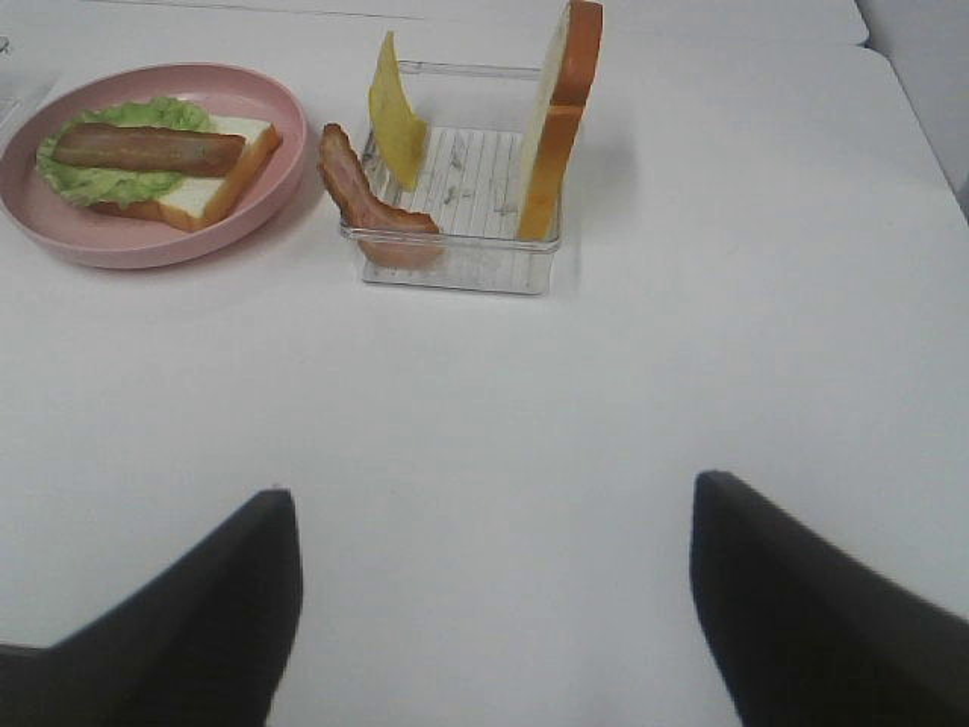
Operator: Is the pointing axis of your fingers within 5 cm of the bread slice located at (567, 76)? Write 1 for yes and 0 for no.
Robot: 0
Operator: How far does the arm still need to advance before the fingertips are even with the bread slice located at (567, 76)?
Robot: In the pointing direction, the distance still to close between the jaws and the bread slice located at (567, 76) is 33.3 cm.
